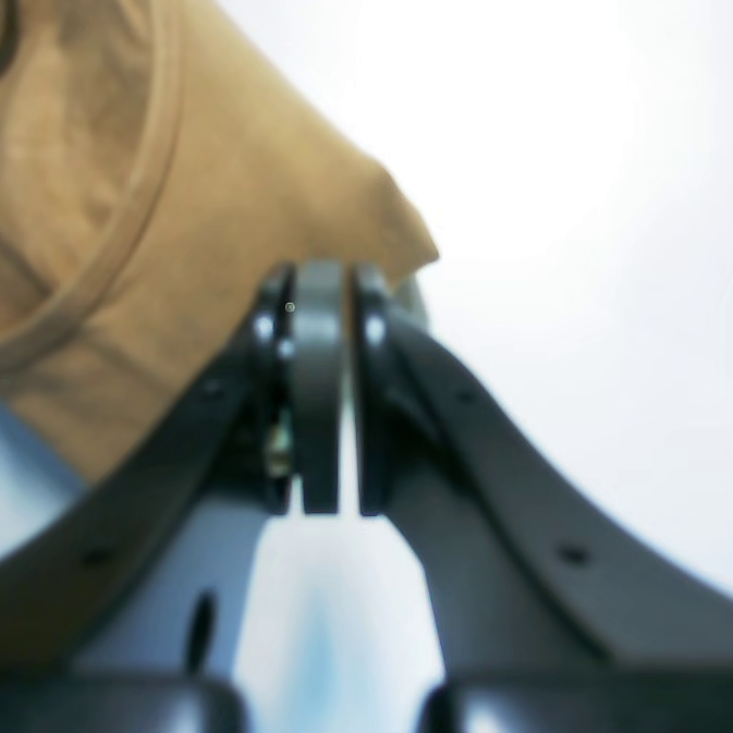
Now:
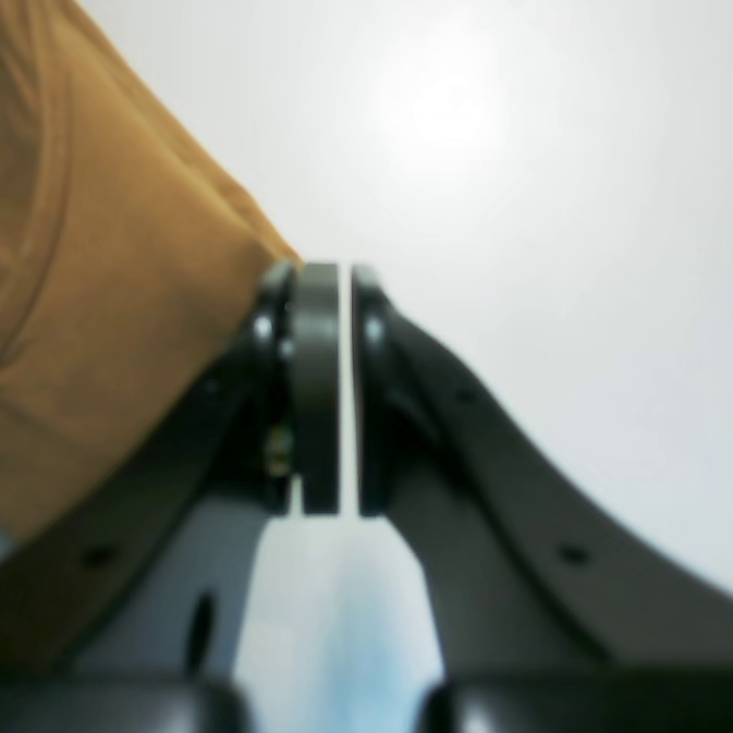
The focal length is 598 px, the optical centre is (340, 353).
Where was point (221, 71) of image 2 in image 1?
[318, 14]
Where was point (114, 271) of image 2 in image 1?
[229, 205]
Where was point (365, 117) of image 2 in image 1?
[473, 62]
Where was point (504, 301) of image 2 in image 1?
[623, 257]
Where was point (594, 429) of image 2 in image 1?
[719, 395]
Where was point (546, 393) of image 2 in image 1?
[667, 356]
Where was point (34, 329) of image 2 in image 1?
[140, 266]
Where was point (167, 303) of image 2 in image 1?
[284, 240]
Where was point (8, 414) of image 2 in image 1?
[107, 357]
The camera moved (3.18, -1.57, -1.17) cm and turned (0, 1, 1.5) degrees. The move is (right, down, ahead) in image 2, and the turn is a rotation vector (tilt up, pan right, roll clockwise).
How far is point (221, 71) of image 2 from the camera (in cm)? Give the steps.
Match in image 1: (318, 14)
Lens distortion: small
Without the rotation = (318, 14) rotated by (0, -1, -1.5) degrees = (299, 15)
Parallax in x = 299 - 221 = 78 px
Pixels from centre = 299 - 340 = -41 px
Depth = (focal length · move right - pixels from centre · move ahead) / parallax = (598 · 3.18 - (-41) · (-1.17)) / 78 = (1901.64 - 47.97) / 78 = 1853.67 / 78 = 23.8 cm
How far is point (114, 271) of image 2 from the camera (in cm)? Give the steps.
Match in image 1: (229, 205)
Lens distortion: small
Without the rotation = (229, 205) rotated by (0, -1, -1.5) degrees = (214, 208)
Parallax in x = 214 - 114 = 100 px
Pixels from centre = 214 - 340 = -126 px
Depth = (focal length · move right - pixels from centre · move ahead) / parallax = (598 · 3.18 - (-126) · (-1.17)) / 100 = (1901.64 - 147.42) / 100 = 1754.22 / 100 = 17.5 cm
